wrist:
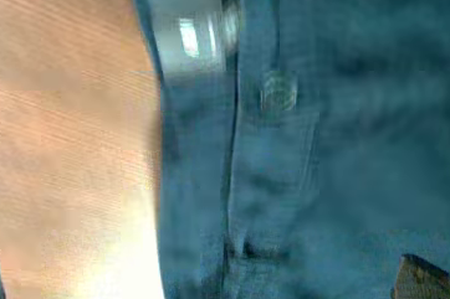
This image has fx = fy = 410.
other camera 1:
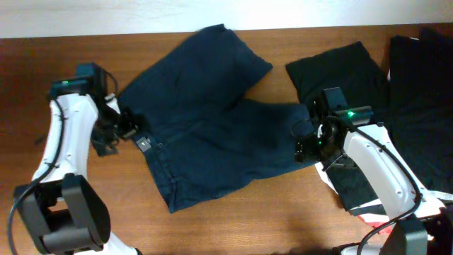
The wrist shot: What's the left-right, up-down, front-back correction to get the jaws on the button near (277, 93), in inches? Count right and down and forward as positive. [+1.5, +0.0, +4.9]
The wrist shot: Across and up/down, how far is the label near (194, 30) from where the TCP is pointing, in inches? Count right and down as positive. [-0.1, -1.4]
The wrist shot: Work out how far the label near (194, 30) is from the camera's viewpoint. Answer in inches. 7.2
